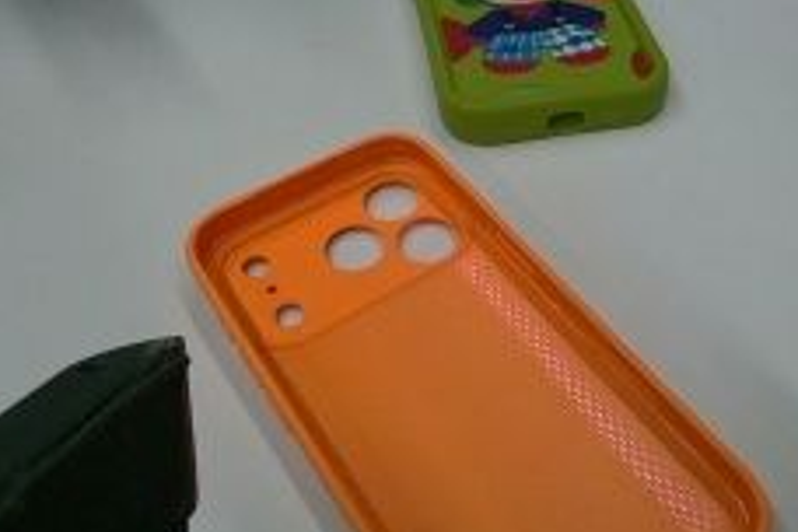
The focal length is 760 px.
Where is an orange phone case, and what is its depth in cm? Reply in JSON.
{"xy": [481, 411], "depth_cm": 18.2}
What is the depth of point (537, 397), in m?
0.185
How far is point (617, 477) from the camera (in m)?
0.172
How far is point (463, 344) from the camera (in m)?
0.194
